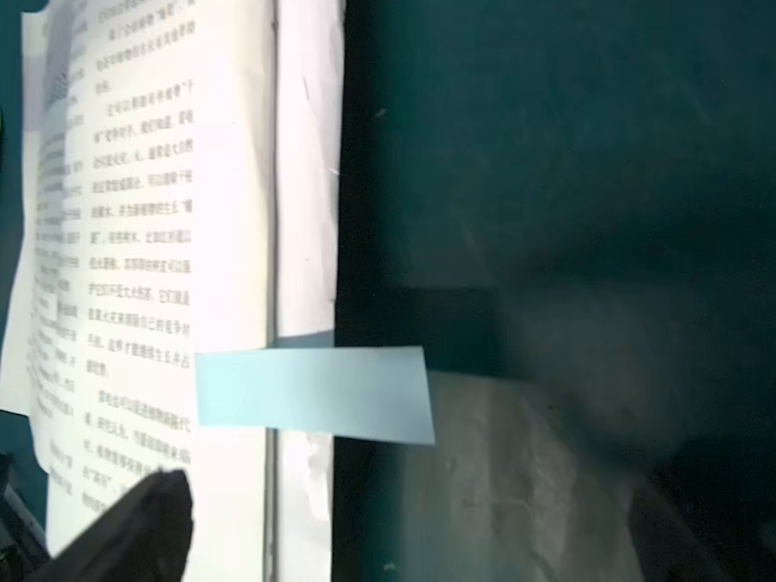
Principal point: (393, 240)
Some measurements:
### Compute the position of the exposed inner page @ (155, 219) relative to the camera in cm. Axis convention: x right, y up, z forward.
-8.1, 0.1, 16.9

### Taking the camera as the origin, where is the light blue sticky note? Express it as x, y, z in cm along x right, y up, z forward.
-1.5, -3.5, 11.6

